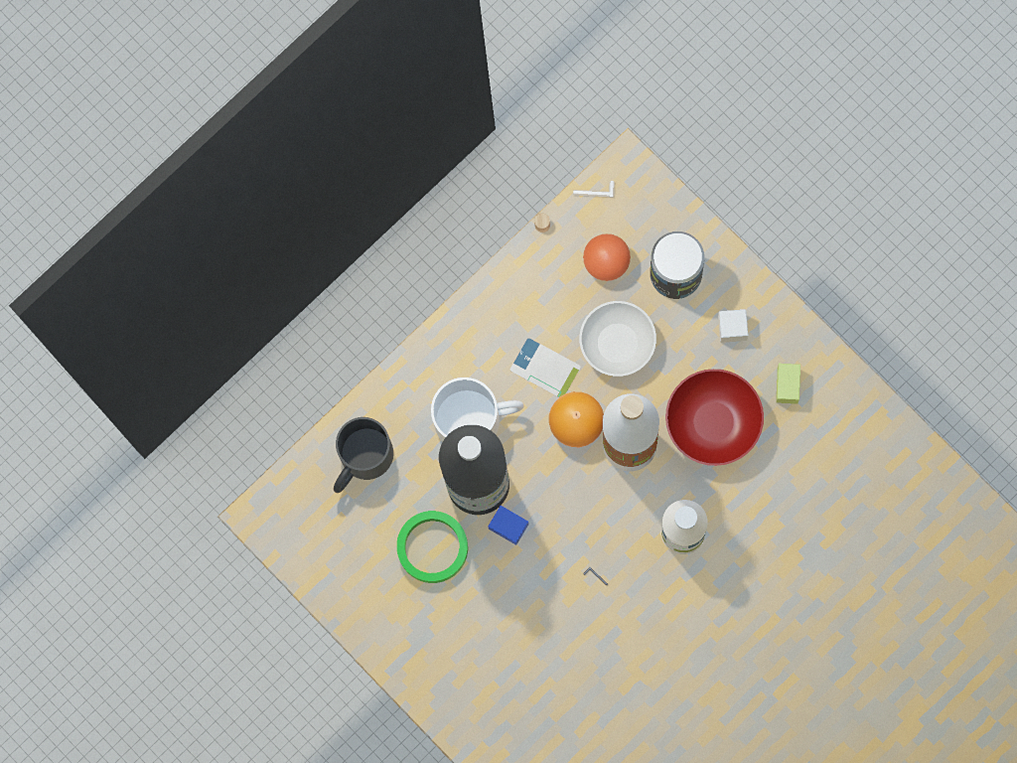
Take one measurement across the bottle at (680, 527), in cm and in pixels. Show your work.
Real size ≈ 6.1 cm
Edges: (661, 527), (706, 527)
Size in the image = 706 - 661 = 45 px
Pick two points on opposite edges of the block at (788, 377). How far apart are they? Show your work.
Real size ≈ 5.4 cm
Edges: (787, 402), (789, 363)
Size in the image = √((789 - 787)² + (402 - 363)²) = 39 px
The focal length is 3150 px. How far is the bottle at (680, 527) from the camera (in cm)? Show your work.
Depth = focal length × real size / size in the image = 3150 × 6.1 / 45 = 427.0 cm
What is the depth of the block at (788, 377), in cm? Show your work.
Depth = focal length × real size / size in the image = 3150 × 5.4 / 39 = 436.2 cm
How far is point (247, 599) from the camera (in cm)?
529.1
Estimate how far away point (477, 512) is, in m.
4.379
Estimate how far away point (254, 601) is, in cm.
529.0
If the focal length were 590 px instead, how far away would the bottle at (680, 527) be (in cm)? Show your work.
Depth = focal length × real size / size in the image = 590 × 6.1 / 45 = 80.0 cm
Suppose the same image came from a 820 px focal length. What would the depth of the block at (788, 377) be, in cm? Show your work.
Depth = focal length × real size / size in the image = 820 × 5.4 / 39 = 113.5 cm
